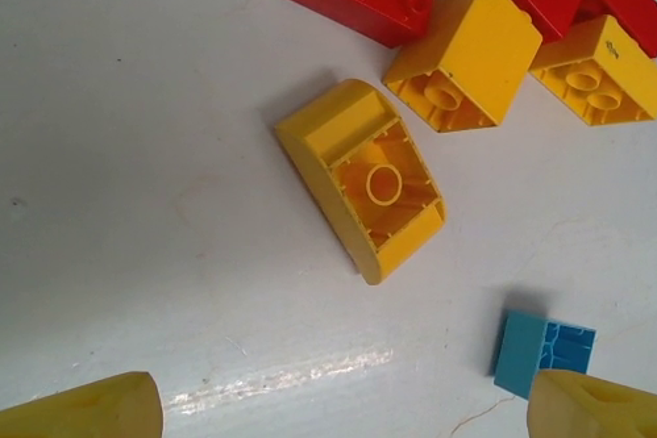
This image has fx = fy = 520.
In this photo, which way should my eyes move to go from the upturned yellow lego at x=364, y=176 to the blue lego at x=543, y=351, left or right?

Right.

Taking the top-left corner as the origin, which would have the maximum y pixel coordinate, the blue lego at x=543, y=351 or the upturned yellow lego at x=364, y=176?

The blue lego.

For someone behind the camera facing the same way, is the blue lego at x=543, y=351 on their left-hand side?

No.

A scanner reads this picture one horizontal line at a time, beginning with the top line. Which of the blue lego at x=543, y=351 or the upturned yellow lego at x=364, y=176 does it reach first?

The upturned yellow lego.

